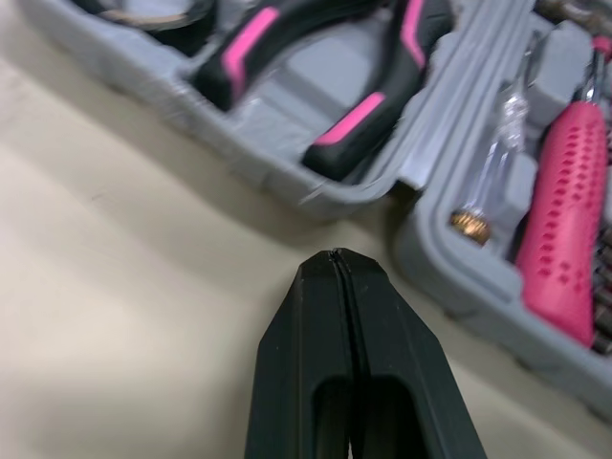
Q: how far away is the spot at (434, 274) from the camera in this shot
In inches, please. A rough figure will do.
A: 4 in
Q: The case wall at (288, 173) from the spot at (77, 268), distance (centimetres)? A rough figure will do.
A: 5 cm
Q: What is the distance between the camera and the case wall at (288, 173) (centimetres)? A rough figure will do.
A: 9 cm
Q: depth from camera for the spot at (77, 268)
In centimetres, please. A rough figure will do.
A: 8 cm
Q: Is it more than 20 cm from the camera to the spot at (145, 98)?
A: No
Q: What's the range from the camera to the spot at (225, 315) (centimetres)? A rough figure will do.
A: 9 cm
